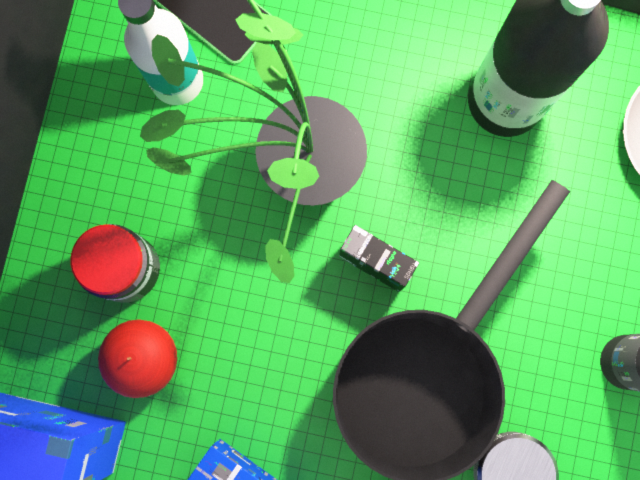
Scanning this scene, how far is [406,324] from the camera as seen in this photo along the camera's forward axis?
994mm

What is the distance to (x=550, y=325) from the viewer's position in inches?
39.26

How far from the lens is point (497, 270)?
0.900 m

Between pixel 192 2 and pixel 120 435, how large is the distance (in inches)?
19.27

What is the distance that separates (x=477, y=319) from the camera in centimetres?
90.4

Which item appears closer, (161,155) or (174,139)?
(161,155)

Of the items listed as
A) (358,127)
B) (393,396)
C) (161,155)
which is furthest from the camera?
(393,396)

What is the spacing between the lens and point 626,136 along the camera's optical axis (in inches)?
38.67

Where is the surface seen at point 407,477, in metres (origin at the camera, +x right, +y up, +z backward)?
(0.087, -0.235, -0.901)

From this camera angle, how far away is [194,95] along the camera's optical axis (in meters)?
1.024

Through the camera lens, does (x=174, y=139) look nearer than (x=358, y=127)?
No

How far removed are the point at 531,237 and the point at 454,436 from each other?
0.239 meters

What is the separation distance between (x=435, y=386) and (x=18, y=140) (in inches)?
20.48

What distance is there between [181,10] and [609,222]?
538 mm

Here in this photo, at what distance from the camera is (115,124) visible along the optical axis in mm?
1028

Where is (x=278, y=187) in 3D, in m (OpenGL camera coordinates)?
(-0.042, 0.053, -0.915)

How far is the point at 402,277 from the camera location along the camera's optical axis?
92.2 centimetres

